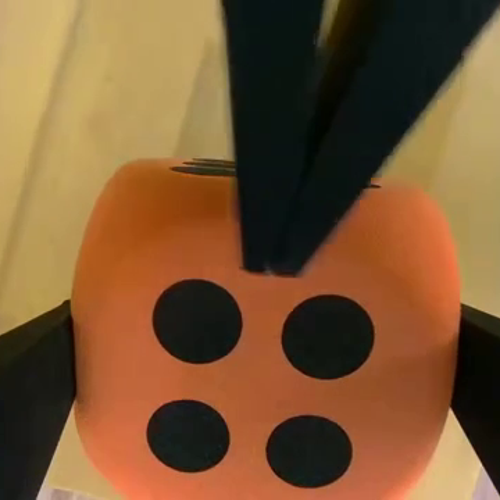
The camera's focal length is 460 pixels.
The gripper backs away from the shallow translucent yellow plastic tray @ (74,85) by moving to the right.
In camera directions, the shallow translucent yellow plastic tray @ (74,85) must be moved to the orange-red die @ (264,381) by 3 inches to the right, 4 inches down and 4 inches back.
